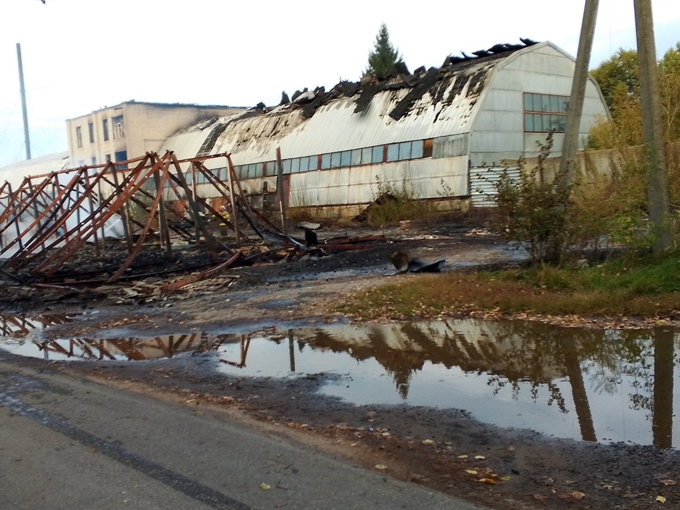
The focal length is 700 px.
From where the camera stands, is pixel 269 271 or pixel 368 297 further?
pixel 269 271

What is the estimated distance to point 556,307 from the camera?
30.4ft

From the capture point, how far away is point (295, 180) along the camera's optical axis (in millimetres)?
33054

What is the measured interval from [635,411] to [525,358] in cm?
182

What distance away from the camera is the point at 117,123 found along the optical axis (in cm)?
4595

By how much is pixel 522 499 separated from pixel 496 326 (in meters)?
5.00

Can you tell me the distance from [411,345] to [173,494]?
14.7ft

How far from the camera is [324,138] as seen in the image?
105 ft

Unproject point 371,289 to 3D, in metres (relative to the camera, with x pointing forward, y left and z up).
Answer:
(11.11, -0.49, -0.55)

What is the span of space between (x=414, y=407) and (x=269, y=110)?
35185mm

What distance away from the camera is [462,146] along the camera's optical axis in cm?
2540

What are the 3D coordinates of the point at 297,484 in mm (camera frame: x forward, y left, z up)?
(4271, 264, -1408)

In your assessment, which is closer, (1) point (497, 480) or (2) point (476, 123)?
(1) point (497, 480)

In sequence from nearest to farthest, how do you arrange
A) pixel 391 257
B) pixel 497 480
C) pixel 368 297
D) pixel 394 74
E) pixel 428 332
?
pixel 497 480 < pixel 428 332 < pixel 368 297 < pixel 391 257 < pixel 394 74

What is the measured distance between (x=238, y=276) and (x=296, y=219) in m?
17.2

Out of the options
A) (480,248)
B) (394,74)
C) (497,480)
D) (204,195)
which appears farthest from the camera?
(204,195)

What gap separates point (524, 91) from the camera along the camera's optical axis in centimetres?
2742

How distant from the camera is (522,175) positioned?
452 inches

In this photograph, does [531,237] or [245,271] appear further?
[245,271]

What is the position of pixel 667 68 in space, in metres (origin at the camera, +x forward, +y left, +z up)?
(37.51, -17.29, 9.85)

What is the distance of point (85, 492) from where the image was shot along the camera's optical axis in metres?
4.21

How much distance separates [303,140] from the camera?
33.3 m

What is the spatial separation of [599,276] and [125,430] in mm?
7526
